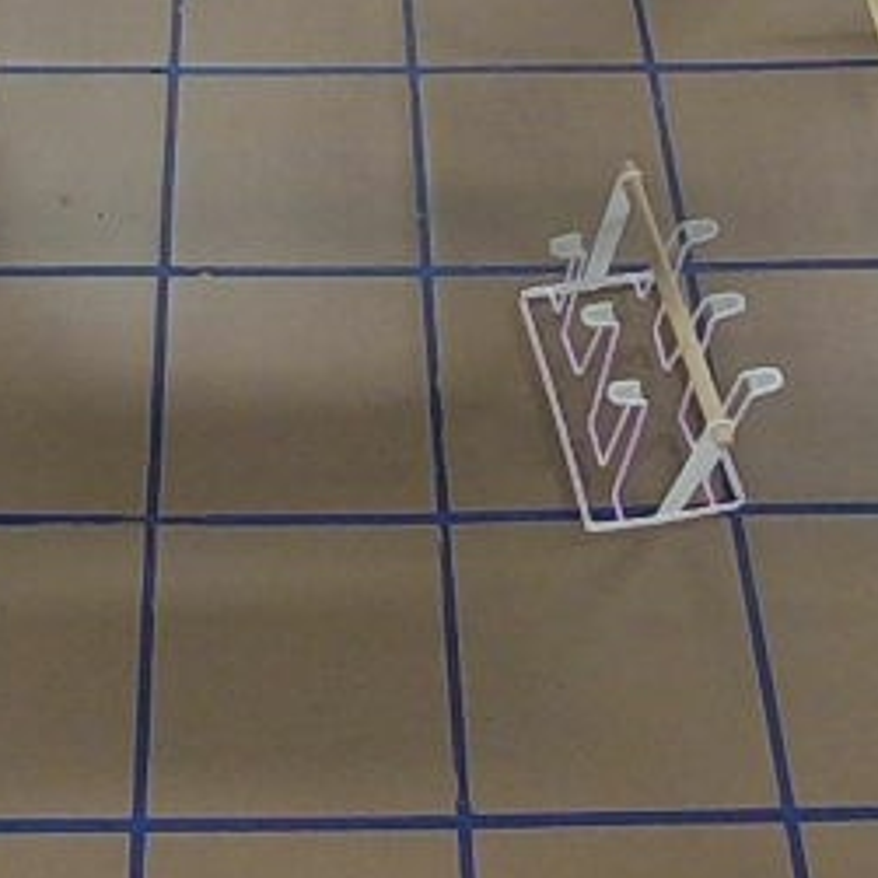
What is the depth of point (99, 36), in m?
1.322
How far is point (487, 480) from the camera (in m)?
1.078
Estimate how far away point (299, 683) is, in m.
0.998
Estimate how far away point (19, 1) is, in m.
1.344
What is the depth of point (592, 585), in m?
1.031
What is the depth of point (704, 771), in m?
0.959
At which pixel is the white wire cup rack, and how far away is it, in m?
(624, 330), 1.146 m
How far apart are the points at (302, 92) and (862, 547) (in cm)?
66.0
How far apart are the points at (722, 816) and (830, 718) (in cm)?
11.8
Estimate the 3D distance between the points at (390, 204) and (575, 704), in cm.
48.4
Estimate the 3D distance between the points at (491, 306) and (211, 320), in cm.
25.3
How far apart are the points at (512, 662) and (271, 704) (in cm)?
19.1
